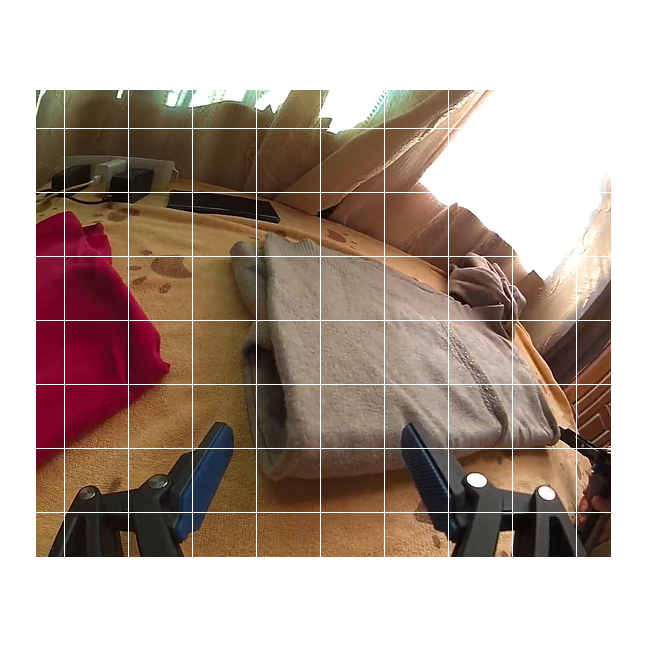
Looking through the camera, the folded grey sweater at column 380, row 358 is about 208 millimeters away.
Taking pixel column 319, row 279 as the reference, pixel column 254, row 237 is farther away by 60 millimeters.
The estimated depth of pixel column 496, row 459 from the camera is 209 millimeters.
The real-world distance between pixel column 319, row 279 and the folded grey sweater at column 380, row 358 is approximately 99 millimeters.
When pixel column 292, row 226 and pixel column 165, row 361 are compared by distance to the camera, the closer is pixel column 165, row 361.
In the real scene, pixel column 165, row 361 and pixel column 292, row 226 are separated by 296 millimeters, point to point.
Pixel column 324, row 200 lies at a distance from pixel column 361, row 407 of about 374 millimeters.
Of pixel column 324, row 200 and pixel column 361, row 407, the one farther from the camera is pixel column 324, row 200.
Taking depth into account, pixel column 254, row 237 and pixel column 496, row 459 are 374 millimeters apart.
